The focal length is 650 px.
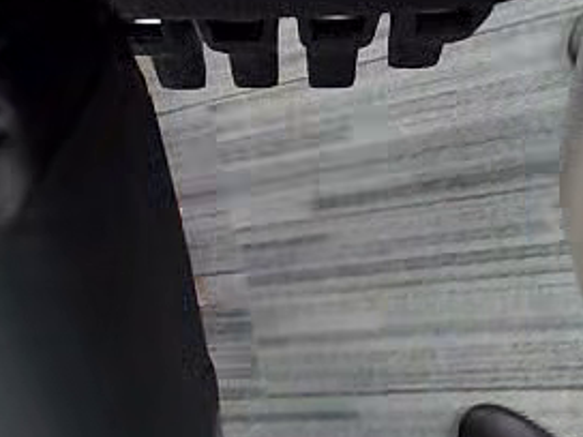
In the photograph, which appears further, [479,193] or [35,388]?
[479,193]

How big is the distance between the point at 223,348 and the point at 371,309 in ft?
0.57

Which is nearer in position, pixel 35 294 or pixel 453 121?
pixel 35 294

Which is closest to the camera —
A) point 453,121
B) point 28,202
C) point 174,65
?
point 28,202

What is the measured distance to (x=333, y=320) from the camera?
0.65 meters

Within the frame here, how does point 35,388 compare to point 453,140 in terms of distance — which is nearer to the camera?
point 35,388

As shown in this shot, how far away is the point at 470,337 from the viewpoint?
605mm

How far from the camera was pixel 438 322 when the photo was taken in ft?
2.01

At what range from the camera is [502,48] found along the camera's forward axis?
0.55 meters

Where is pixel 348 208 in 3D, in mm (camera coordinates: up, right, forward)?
(10, 55, 627)

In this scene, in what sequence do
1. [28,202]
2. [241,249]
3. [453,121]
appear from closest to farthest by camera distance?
1. [28,202]
2. [453,121]
3. [241,249]

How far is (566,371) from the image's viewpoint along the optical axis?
579 mm

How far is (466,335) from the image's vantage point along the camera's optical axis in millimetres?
606

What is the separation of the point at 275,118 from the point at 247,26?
542 mm

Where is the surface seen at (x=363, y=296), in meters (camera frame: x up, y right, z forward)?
(-0.076, 0.069, 0.636)

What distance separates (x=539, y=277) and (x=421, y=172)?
0.444 ft

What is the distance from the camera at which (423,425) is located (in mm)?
636

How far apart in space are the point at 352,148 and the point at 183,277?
0.55 meters

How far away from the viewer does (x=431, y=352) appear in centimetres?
62.0

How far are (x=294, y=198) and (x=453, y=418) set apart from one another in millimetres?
256

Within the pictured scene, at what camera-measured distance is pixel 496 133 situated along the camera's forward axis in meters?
0.57

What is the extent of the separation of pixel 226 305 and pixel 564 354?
32.8 cm

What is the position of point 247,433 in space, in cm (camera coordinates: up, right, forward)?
(-23.2, -4.8, 70.8)
